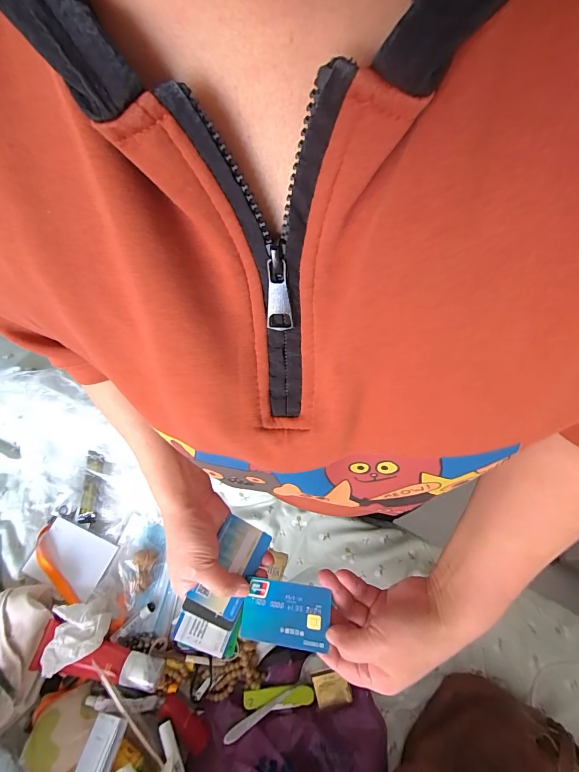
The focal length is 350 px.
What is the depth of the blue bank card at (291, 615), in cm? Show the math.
Endpoints: (242, 608), (330, 621)
Real span: about 8.7 cm
Span in pixels = sqrt((330 - 242)^2 + (621 - 608)^2) = 89 px
Distance from the camera = focal length * real span / span in pixels = 350 * 8.7 / 89 = 34.2 cm
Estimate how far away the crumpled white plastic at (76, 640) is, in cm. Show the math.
Endpoints: (55, 606), (55, 674)
Real span: about 10.0 cm
Span in pixels = 674 - 606 = 68 px
Distance from the camera = focal length * real span / span in pixels = 350 * 10.0 / 68 = 51.5 cm
